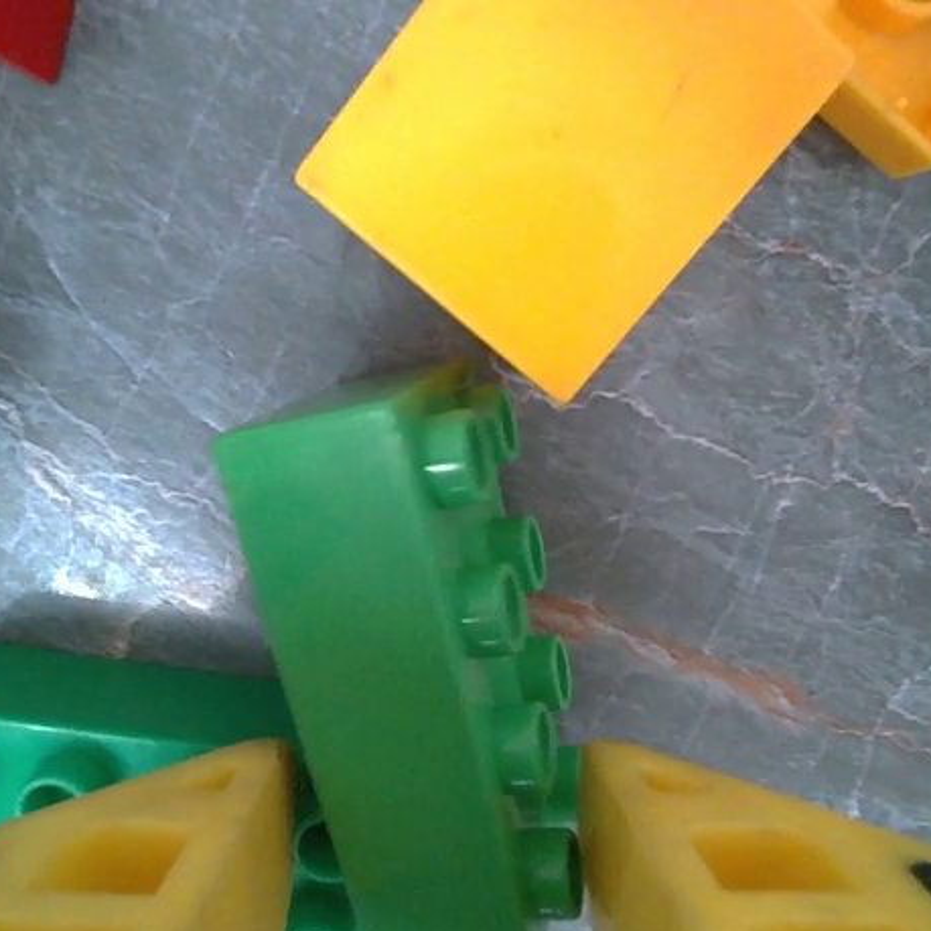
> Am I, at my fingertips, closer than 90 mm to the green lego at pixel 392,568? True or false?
True.
